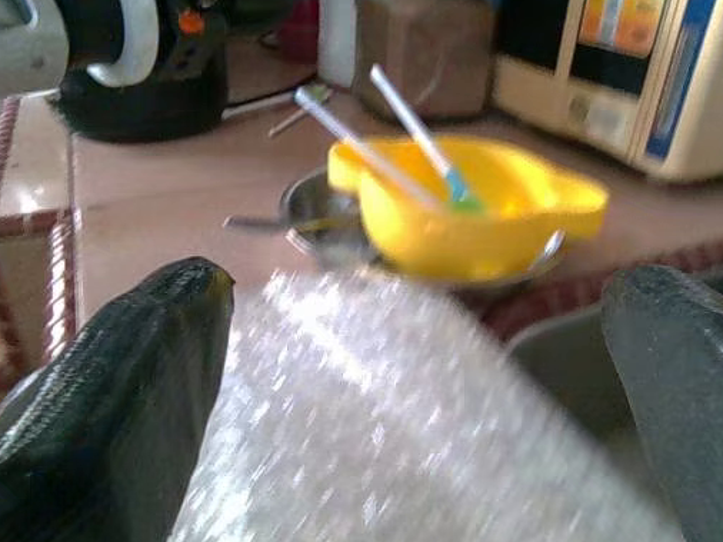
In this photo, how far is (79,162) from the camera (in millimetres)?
452

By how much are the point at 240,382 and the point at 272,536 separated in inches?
2.61

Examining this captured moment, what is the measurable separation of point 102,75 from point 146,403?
0.24 meters

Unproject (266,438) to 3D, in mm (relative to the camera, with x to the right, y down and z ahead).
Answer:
(-32, 55, 192)

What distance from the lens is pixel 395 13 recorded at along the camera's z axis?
0.49m

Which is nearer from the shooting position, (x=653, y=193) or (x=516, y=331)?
(x=516, y=331)

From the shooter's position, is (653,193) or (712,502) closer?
(712,502)

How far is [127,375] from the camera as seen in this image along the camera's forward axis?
65mm

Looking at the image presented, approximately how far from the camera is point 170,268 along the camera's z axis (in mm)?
92

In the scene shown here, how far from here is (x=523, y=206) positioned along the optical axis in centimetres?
33.1

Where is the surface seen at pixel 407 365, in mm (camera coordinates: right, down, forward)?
(18, 36, 218)

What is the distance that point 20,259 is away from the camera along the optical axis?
0.37 meters

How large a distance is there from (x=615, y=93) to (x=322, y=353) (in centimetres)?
33.2

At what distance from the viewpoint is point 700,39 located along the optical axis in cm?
36.1

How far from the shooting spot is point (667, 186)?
43.9 cm

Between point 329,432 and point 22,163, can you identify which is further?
point 22,163

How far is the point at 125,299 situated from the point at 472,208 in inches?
10.01
